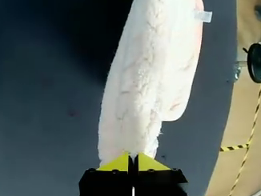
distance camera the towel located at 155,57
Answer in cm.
12.9 cm, roughly.
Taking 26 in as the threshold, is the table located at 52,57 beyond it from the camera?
No.
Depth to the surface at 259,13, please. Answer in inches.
About 49.4 in from the camera.
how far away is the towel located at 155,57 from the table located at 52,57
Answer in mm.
The distance is about 249 mm.
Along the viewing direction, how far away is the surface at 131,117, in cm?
Its depth is about 13.0 cm.
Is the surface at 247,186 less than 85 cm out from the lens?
No.
